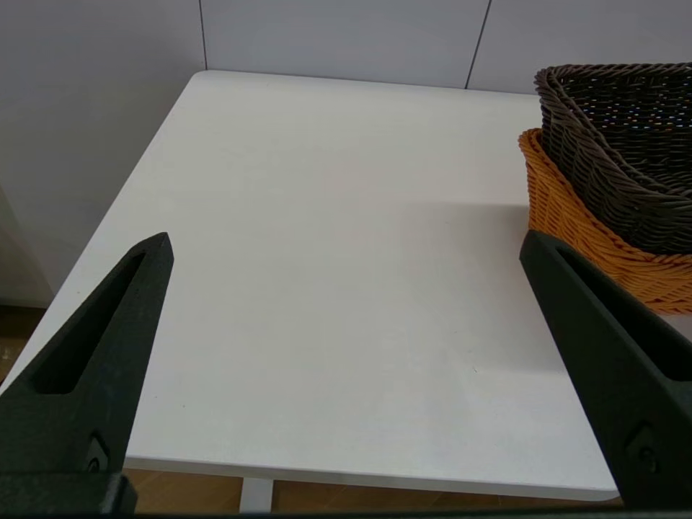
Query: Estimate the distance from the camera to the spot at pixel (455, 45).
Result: Roughly 67.7 centimeters.
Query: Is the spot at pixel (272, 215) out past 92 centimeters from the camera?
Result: No.
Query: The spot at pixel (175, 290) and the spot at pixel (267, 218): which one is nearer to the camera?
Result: The spot at pixel (175, 290).
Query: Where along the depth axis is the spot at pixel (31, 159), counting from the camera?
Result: Roughly 79.8 centimeters.
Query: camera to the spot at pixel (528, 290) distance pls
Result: Roughly 40.9 centimeters.
